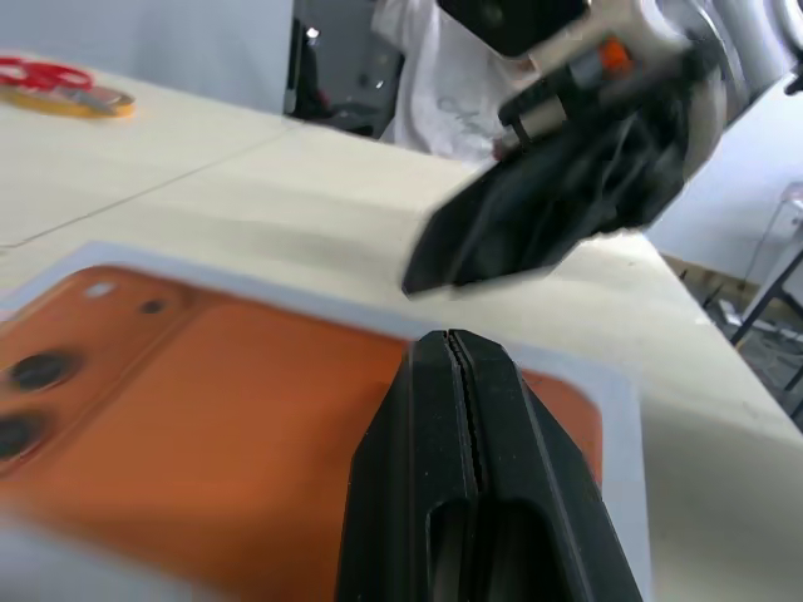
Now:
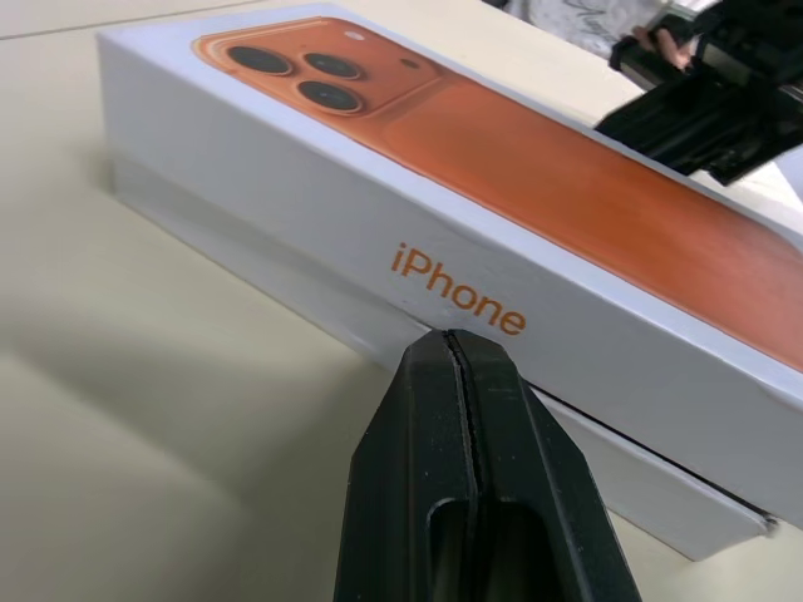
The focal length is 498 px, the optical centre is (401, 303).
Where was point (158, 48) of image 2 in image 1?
out of view
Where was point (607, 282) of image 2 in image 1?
hidden
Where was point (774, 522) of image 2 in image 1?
out of view
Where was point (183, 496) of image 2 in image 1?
out of view
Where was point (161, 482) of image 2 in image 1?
out of view
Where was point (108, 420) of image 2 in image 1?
out of view
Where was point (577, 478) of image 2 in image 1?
on the gripper
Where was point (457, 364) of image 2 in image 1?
on the gripper
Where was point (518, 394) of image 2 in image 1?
on the gripper
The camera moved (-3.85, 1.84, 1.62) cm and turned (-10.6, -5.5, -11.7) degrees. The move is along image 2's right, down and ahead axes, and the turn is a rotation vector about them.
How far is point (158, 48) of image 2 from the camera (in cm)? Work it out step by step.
Same point in image 1: out of view, so can't triangulate
Depth by eye ≈ 10.6 cm
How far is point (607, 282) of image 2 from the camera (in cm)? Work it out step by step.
Same point in image 1: hidden, so can't triangulate
Depth by eye ≈ 8.9 cm
